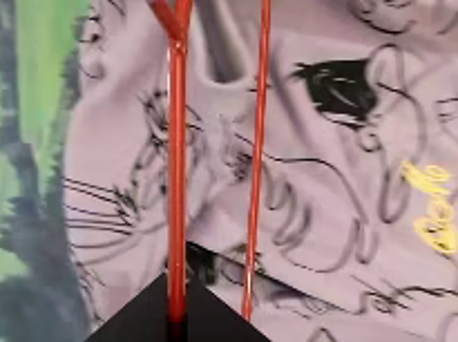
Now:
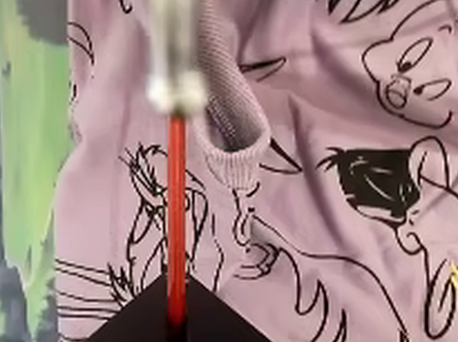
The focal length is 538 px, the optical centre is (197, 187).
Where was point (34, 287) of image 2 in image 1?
[44, 159]
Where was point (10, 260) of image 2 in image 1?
[25, 137]
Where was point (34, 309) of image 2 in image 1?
[43, 176]
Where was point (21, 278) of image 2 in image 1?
[34, 151]
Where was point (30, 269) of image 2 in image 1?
[41, 144]
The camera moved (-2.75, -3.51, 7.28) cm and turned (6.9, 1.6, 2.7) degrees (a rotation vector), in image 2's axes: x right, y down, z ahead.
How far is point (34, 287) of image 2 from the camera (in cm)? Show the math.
Match in image 1: (44, 159)
Lens distortion: small
Corrected for the turn = (44, 159) rotated by (-6.9, -1.6, -2.7) degrees = (28, 232)
Parallax in y = 232 - 287 = -55 px
Pixels from centre = 232 - 187 = 45 px
Depth = (focal length * move down - pixels from centre * move ahead) / parallax = (538 * (-3.51) - 45 * 7.28) / (-55) = (-1888.38 - 327.6) / (-55) = -2215.98 / (-55) = 40.3 cm
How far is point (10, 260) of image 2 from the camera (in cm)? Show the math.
Match in image 1: (25, 137)
Lens distortion: small
Corrected for the turn = (25, 137) rotated by (-6.9, -1.6, -2.7) degrees = (8, 210)
Parallax in y = 210 - 260 = -50 px
Pixels from centre = 210 - 187 = 23 px
Depth = (focal length * move down - pixels from centre * move ahead) / parallax = (538 * (-3.51) - 23 * 7.28) / (-50) = (-1888.38 - 167.44) / (-50) = -2055.82 / (-50) = 41.1 cm
